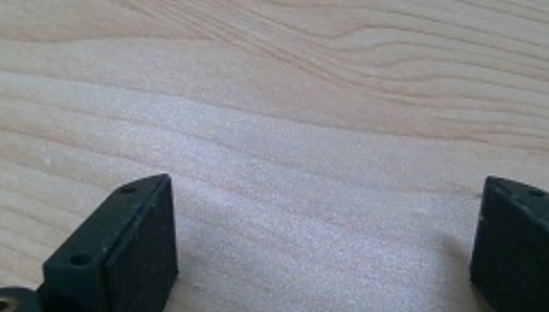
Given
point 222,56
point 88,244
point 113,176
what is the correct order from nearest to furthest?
point 88,244
point 113,176
point 222,56

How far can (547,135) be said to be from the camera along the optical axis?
0.121m

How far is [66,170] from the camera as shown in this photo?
0.118m

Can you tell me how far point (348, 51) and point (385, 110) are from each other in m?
0.023

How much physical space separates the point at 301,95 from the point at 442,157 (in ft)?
0.130

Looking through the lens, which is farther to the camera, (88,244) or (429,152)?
(429,152)

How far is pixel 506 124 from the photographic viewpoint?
0.124 metres

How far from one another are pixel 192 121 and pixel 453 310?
77mm

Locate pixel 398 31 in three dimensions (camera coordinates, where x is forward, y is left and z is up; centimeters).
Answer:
(14.2, -3.6, 3.6)

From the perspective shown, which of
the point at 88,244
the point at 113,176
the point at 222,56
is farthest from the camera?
the point at 222,56

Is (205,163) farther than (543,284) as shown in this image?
Yes

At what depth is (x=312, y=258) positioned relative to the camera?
10.5 centimetres

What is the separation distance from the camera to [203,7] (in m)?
0.148

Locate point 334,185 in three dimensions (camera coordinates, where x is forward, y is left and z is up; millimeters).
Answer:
(114, -15, -7)

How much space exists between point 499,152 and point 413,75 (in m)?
0.031

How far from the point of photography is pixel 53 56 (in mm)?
138

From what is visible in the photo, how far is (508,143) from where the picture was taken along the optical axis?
120 millimetres

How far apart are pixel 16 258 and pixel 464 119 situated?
0.372 ft

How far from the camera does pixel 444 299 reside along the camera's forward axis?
99 millimetres

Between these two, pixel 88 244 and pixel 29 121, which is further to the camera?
pixel 29 121

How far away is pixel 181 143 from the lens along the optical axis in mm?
122

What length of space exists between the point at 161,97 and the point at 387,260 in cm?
7.2

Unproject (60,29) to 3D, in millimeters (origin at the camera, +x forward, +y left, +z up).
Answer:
(144, 63, 37)
